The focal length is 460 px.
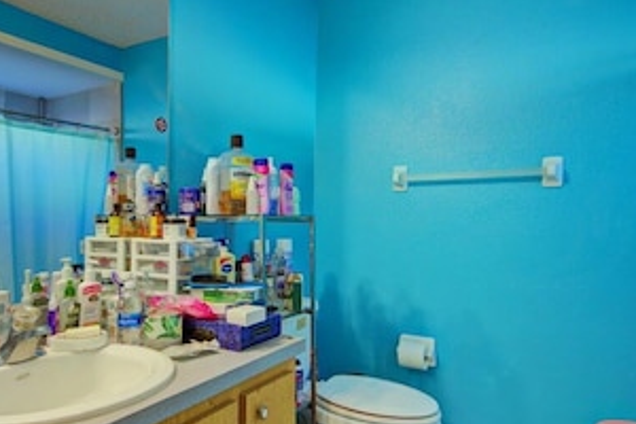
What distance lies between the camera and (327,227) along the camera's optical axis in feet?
7.88

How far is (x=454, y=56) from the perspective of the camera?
217 cm

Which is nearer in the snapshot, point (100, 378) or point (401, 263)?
point (100, 378)

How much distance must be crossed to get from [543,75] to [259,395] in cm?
170

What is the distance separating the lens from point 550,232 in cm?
204

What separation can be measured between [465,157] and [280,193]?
35.5 inches

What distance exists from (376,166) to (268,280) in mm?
923

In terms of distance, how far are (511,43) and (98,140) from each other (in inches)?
67.6

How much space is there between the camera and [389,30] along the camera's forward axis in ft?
7.47

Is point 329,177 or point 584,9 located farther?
point 329,177

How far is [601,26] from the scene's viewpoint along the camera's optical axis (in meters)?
1.98

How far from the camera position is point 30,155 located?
1.08 metres

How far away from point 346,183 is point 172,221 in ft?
3.84

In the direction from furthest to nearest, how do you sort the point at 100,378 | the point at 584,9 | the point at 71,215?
the point at 584,9 > the point at 71,215 > the point at 100,378

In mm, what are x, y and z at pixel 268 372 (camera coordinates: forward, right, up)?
(1173, -147, -400)

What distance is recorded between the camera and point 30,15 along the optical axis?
3.51ft

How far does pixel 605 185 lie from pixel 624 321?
501 millimetres

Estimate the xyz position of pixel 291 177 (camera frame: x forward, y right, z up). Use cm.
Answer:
(175, -13, 14)

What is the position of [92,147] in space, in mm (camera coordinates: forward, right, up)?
(1247, -679, 194)

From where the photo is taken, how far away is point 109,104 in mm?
1288

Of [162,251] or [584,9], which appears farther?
[584,9]

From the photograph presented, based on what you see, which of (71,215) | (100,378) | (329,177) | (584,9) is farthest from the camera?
(329,177)

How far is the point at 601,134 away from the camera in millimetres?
1982
